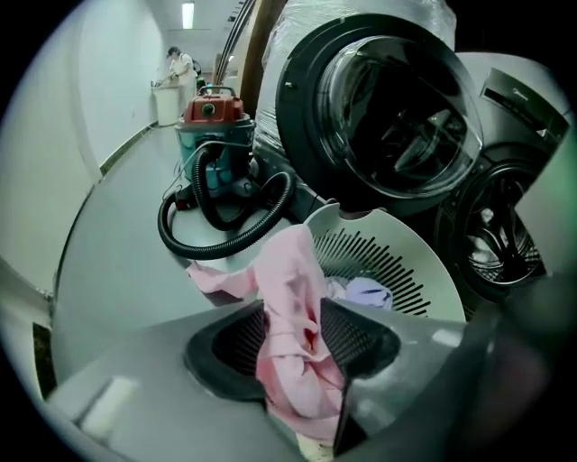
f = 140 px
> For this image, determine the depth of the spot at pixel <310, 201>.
455 mm
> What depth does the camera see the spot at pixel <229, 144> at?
402 mm
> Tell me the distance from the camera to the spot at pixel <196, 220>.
458 mm
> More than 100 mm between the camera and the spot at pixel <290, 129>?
yes
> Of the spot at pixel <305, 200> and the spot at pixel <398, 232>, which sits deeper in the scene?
the spot at pixel <305, 200>
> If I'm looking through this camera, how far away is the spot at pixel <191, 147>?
354 mm
